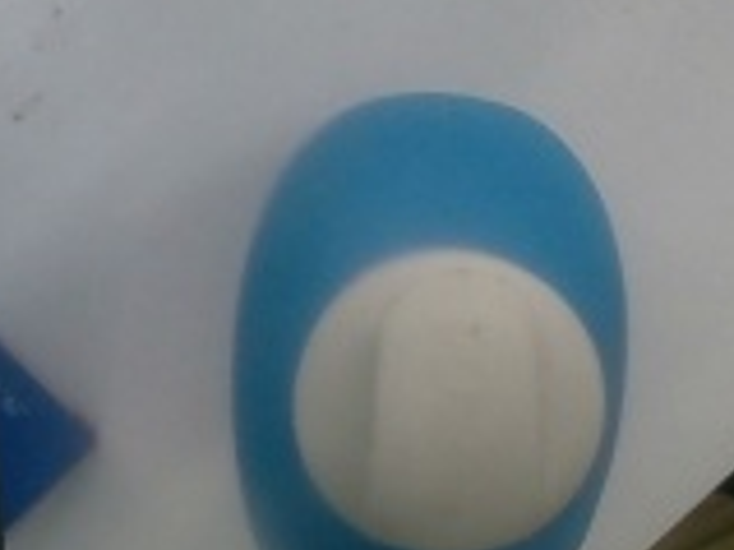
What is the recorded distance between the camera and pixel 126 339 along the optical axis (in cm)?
29.3

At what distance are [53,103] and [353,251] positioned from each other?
0.657ft

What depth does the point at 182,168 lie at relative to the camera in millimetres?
288

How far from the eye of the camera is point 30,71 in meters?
0.285

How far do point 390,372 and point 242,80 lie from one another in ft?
0.667

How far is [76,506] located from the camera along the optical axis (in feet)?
0.978

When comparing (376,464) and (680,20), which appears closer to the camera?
(376,464)

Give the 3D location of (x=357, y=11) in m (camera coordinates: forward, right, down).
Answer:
(0.285, -0.003, -0.074)

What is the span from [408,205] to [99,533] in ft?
0.721

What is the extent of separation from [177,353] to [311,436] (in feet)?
0.645

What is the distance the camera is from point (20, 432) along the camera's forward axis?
0.854ft

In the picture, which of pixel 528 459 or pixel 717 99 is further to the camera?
pixel 717 99

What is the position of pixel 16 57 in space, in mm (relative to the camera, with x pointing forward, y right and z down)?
(284, -100, -62)

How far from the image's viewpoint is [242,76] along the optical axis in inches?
11.27

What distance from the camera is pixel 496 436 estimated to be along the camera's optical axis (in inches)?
3.81

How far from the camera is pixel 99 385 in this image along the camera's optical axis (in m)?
0.295

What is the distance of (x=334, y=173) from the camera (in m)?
0.132

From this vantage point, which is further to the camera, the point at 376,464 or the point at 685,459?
the point at 685,459

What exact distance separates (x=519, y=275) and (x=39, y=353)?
22.4 centimetres

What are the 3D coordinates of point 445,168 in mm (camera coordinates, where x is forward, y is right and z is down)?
(125, 10, -13)

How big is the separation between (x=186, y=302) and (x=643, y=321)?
0.134 meters
